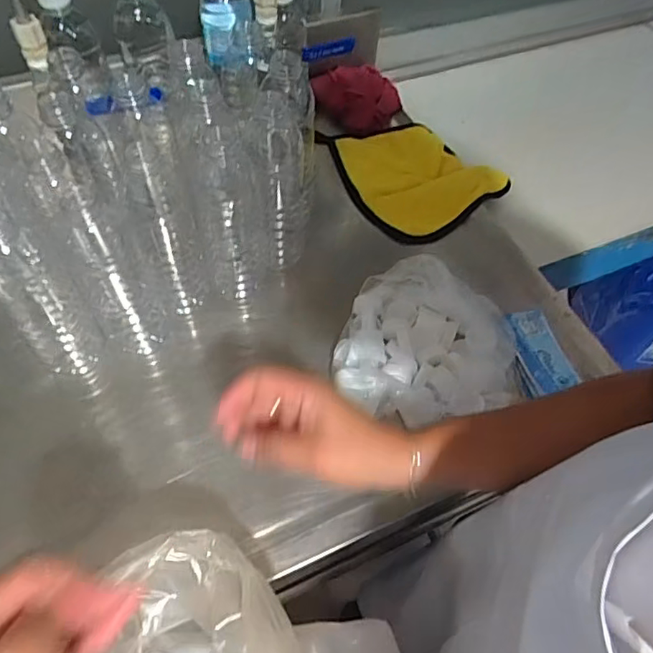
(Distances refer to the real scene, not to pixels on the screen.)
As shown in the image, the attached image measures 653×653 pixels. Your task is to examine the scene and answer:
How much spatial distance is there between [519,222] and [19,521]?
66.3 centimetres

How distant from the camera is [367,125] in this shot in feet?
2.65

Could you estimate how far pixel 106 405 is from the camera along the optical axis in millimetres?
561

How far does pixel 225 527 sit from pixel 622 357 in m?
1.30

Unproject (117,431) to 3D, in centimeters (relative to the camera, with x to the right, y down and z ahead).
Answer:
(-20.0, 10.1, 54.7)

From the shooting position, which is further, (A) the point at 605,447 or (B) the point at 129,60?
(B) the point at 129,60

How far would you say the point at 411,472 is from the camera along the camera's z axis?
0.39 meters

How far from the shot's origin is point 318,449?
36.6 cm

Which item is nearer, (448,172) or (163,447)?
(163,447)

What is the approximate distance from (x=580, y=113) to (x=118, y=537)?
96.6cm

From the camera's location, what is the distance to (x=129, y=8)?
61.9 cm

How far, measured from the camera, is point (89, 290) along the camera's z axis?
0.56 m

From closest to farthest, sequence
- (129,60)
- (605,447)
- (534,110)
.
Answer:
(605,447)
(129,60)
(534,110)

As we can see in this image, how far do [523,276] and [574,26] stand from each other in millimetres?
563

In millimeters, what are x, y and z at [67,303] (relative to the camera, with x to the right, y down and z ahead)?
(-257, -22, 570)

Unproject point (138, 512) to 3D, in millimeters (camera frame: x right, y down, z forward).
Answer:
(-165, 163, 502)

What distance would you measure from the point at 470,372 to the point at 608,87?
71.4 cm

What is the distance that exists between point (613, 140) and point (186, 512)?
2.991ft

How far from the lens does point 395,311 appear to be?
0.62 m

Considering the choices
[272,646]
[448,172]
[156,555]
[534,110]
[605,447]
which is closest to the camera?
[605,447]

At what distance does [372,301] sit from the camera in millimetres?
610

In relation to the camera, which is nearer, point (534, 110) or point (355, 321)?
point (355, 321)

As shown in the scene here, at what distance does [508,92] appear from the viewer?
98.3cm
